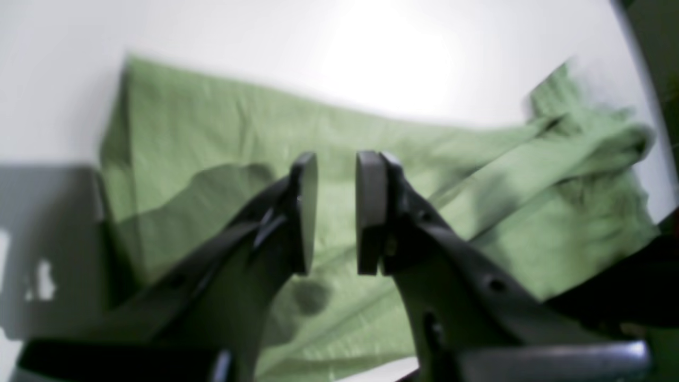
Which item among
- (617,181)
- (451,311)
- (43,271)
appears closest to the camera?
(451,311)

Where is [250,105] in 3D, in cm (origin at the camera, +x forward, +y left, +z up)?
(20.0, 6.6, 6.2)

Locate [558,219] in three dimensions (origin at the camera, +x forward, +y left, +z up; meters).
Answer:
(0.375, -0.280, -0.033)

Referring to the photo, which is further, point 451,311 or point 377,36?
point 377,36

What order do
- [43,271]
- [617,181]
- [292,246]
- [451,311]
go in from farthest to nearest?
[617,181] > [43,271] > [292,246] > [451,311]

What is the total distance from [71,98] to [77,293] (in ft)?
0.342

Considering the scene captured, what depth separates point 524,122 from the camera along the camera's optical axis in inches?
14.24

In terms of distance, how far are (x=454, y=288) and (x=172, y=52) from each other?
21.2cm

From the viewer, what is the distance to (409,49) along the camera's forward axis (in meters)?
0.287

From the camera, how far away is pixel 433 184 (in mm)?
273

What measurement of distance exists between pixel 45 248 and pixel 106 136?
64 millimetres

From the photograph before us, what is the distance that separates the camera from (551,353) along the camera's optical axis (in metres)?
0.040

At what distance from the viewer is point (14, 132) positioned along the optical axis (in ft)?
0.467

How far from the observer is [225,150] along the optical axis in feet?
0.615

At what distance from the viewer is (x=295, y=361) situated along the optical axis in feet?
0.607

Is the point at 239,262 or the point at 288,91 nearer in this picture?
the point at 239,262

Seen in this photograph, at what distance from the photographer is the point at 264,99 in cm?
20.6

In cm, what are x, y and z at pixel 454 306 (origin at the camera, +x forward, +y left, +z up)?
(6.5, -2.5, -2.5)

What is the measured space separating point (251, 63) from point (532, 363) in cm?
22.4

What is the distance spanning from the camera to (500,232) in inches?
12.37

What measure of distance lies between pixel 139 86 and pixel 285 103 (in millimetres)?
89

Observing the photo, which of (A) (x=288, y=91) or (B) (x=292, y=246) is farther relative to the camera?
(A) (x=288, y=91)

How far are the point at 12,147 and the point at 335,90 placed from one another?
19.4 cm
